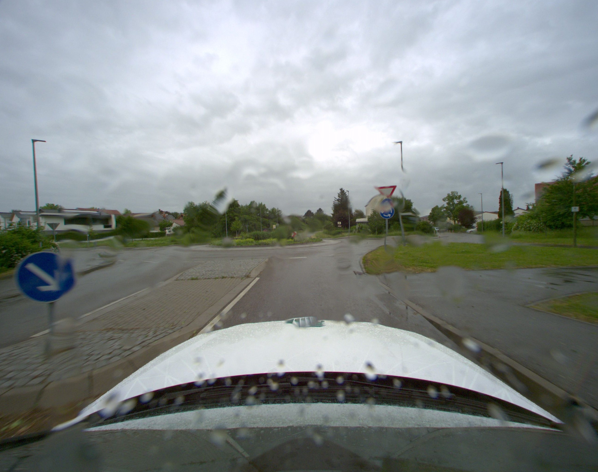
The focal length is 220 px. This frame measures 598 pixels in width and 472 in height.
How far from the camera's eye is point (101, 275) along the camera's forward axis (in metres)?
2.87

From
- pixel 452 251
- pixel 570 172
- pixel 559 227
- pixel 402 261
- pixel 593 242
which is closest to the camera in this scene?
pixel 402 261

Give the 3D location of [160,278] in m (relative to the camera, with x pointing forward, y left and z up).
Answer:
(8.43, 5.10, -1.54)

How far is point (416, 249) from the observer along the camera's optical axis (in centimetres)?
1431

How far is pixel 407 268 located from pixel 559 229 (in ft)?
107

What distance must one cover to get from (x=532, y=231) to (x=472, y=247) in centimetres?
2179

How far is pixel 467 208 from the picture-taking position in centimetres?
6785

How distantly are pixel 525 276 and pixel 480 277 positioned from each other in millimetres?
1505

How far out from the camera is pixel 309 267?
32.2ft

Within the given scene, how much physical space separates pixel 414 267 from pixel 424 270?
1.36 feet

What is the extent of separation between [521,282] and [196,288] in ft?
29.3

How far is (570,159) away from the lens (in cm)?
2178

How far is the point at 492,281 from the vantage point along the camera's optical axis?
243 inches

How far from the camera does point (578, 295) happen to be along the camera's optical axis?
473 centimetres

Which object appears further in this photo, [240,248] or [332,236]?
[332,236]

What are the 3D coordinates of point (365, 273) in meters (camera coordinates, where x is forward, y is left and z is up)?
(8.48, -2.52, -1.41)

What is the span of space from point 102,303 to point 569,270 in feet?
40.1

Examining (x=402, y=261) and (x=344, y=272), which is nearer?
(x=344, y=272)

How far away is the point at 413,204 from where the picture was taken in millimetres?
48699

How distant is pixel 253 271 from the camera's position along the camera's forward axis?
8616 mm

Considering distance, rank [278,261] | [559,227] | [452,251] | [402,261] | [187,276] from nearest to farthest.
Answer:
[187,276] < [402,261] < [278,261] < [452,251] < [559,227]

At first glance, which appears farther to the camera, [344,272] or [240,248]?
[240,248]

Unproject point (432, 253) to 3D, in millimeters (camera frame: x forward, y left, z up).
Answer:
(12036, -7238, -932)
